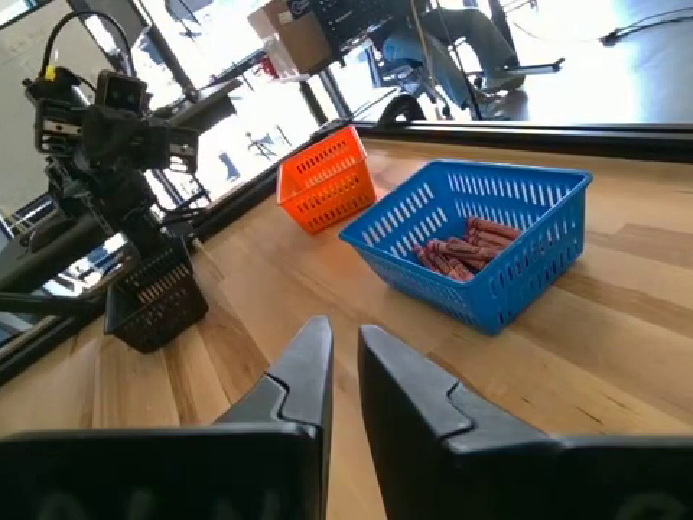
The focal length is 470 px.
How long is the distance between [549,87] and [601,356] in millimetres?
2904

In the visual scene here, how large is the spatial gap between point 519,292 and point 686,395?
95 mm

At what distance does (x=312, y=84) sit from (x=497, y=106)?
113.4cm

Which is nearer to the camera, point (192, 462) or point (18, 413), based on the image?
point (192, 462)

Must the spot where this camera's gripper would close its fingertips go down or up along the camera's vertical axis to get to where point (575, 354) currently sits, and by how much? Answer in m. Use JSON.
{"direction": "down", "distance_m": 0.033}

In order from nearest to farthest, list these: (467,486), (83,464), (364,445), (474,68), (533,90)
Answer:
(83,464) < (467,486) < (364,445) < (533,90) < (474,68)

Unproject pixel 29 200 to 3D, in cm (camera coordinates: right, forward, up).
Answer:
(-193.2, 270.5, 36.6)

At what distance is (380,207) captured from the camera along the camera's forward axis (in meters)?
0.397

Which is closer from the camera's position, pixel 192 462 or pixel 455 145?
pixel 192 462

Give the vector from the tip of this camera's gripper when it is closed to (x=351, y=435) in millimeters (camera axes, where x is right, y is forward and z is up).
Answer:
(0, 180, -89)

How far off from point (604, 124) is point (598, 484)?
44.7 cm

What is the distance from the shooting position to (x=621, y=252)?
1.020ft

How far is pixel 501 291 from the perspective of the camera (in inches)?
11.03

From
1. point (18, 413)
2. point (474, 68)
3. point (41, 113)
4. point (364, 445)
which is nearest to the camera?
point (364, 445)

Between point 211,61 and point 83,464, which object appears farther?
point 211,61

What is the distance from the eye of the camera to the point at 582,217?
0.981ft

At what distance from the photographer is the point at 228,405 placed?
0.369 meters

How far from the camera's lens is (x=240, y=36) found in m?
3.199

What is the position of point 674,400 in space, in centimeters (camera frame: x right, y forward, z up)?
(14.8, 22.3, -6.4)

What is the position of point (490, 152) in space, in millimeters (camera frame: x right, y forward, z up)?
(150, 505, 113)

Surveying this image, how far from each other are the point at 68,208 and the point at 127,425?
0.544m

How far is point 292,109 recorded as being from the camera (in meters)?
3.395

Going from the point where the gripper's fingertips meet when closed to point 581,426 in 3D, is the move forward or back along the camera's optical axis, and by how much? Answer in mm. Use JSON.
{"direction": "forward", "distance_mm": 123}

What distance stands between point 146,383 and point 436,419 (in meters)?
0.458

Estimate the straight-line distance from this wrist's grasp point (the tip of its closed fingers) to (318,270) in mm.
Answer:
368

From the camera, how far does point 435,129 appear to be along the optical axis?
59.6 centimetres

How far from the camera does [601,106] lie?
2.318m
